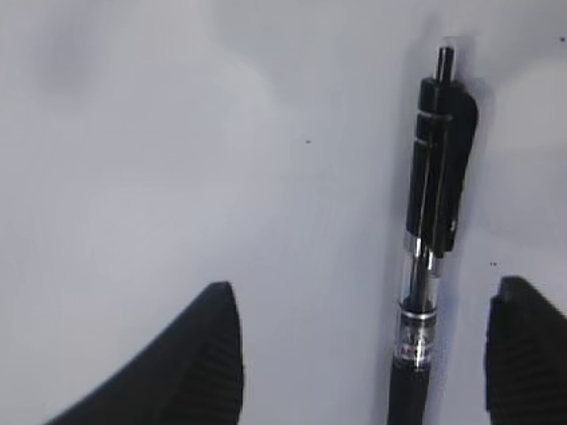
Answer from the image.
Measured only along the gripper's pointing direction, how far away from the fingertips is the pen located at (426, 268) (m)? Roughly is fine.
Answer: Around 0.06 m.
pointing line of jaws within 0.02 m of the pen located at (426, 268)
Answer: No.
